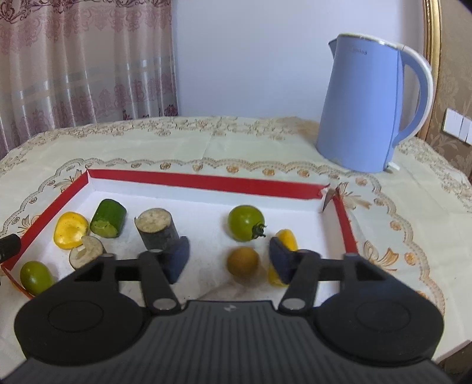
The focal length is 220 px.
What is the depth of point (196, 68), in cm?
108.2
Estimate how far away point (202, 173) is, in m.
0.310
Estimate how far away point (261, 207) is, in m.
0.243
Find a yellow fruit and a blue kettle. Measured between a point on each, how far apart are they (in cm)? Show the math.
Yellow fruit: pixel (243, 259), depth ≈ 16.1 cm
Blue kettle: pixel (359, 133), depth ≈ 30.4 cm
Offset in the image plane ≈ 24.5 cm
Depth offset = 30.4 - 16.1 = 14.3 cm
Total distance = sqrt(offset in the image plane^2 + depth offset^2) = sqrt(24.5^2 + 14.3^2) = 28.4 cm
